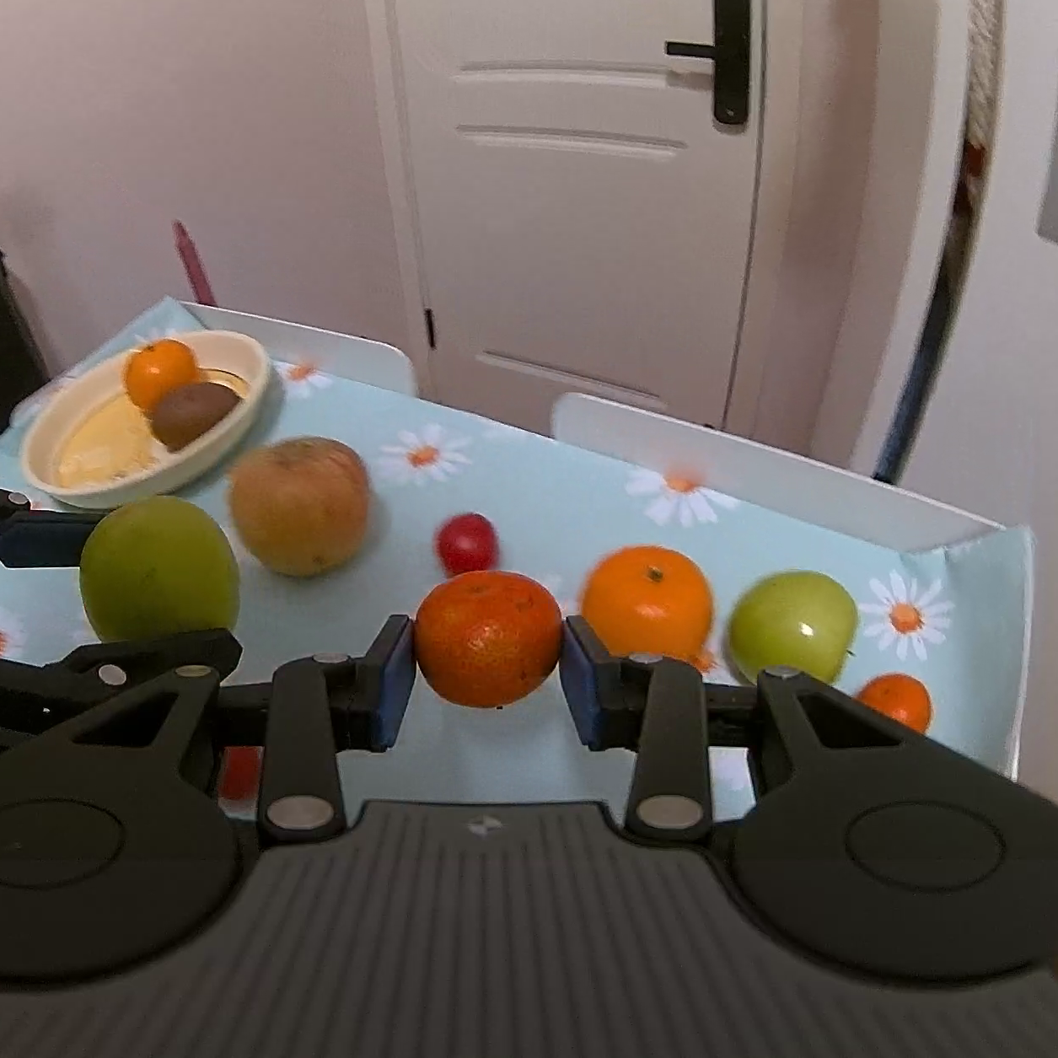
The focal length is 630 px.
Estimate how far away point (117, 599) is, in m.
0.15
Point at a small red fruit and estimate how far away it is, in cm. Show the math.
Pixel: (466, 543)
Endpoints: (435, 549), (497, 538)
Size in the image = sqrt((497 - 435)**2 + (549 - 538)**2) = 63 px
Real size ~ 3.0 cm
Depth = focal length * real size / size in the image = 630 * 3.0 / 63 = 30.0 cm
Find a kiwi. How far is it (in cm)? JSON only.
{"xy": [185, 413], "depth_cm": 38.2}
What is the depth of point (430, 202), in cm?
136.8
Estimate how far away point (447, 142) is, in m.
1.24
